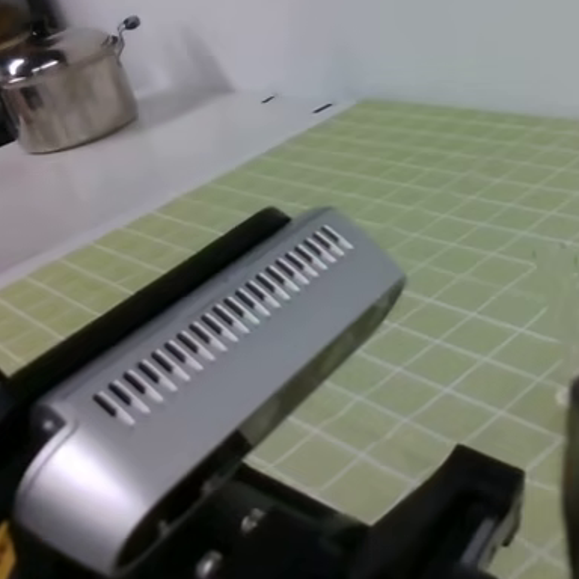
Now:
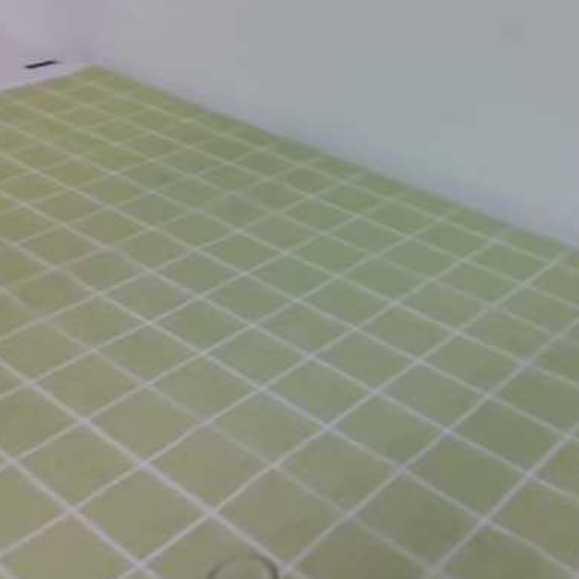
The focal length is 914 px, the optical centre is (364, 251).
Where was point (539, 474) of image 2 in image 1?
out of view
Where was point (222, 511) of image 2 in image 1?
[529, 328]
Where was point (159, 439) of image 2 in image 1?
[479, 300]
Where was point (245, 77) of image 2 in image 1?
[479, 75]
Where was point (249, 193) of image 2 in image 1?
[500, 155]
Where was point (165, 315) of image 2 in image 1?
[462, 238]
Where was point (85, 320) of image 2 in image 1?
[411, 250]
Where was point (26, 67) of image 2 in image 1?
[314, 111]
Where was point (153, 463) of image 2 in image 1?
[479, 312]
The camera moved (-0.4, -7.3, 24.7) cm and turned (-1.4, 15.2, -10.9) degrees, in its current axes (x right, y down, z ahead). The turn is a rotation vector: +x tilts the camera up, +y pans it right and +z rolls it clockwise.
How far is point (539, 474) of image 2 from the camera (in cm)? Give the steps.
In image 1: out of view, so can't triangulate
Depth by eye: about 44.6 cm
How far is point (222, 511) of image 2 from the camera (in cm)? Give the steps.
In image 1: (529, 328)
Lens distortion: small
Corrected for the turn = (529, 328) rotated by (1.4, -15.2, 10.9) degrees = (271, 311)
Disparity in y = 311 - 511 = -200 px
Pixels from centre = 311 - 251 = 60 px
Depth = (focal length * move down - pixels from centre * move ahead) / disparity = (914 * (-7.3) - 60 * 24.7) / (-200) = (-6672.2 - 1482) / (-200) = -8154.2 / (-200) = 40.8 cm
